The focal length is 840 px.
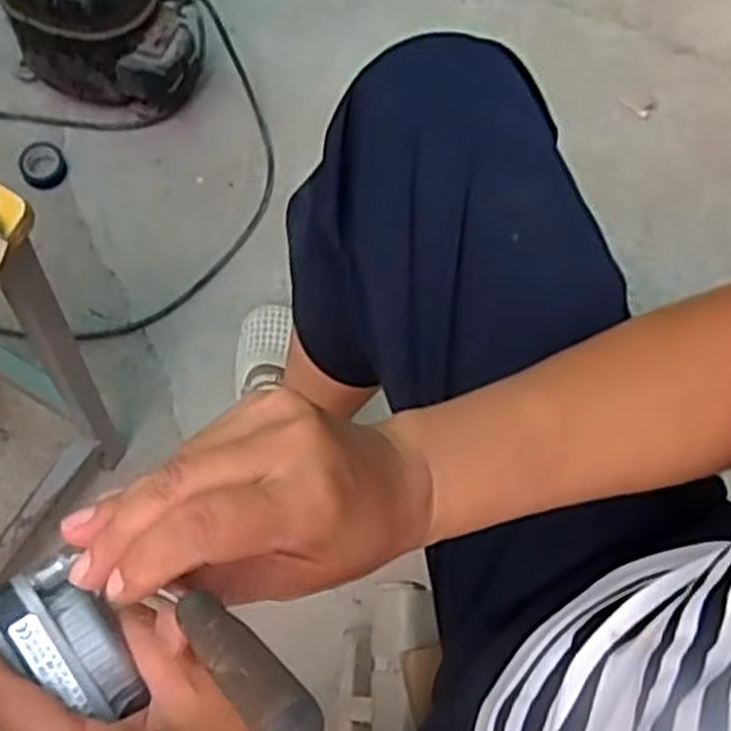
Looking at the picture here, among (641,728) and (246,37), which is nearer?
(641,728)

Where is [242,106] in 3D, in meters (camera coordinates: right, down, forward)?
(-0.158, -0.305, 1.092)

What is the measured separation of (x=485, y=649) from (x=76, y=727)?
0.889 ft

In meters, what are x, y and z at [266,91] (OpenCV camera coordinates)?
(-0.130, -0.325, 1.107)

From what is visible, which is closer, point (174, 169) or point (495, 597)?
point (495, 597)

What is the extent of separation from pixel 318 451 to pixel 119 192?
842mm

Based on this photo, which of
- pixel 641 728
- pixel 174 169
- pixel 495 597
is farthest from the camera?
pixel 174 169

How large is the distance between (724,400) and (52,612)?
0.299 metres

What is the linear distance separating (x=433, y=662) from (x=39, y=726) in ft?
1.135

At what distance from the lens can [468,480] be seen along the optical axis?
350 mm

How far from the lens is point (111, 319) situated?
3.209 feet

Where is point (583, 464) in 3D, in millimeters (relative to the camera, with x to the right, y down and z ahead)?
(93, 46, 384)

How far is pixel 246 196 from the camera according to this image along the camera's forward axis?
106.8 centimetres

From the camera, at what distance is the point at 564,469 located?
379mm

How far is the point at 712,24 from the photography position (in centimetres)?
120.6

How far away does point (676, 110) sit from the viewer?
1179mm

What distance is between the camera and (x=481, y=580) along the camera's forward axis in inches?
19.90

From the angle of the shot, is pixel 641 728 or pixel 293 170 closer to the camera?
pixel 641 728

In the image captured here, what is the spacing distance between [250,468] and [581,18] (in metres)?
1.088

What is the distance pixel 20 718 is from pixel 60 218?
854mm

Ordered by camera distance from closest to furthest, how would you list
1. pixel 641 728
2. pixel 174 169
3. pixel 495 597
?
pixel 641 728, pixel 495 597, pixel 174 169

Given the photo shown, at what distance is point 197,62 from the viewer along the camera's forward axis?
3.395 ft

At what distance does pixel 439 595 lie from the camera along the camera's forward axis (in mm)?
520
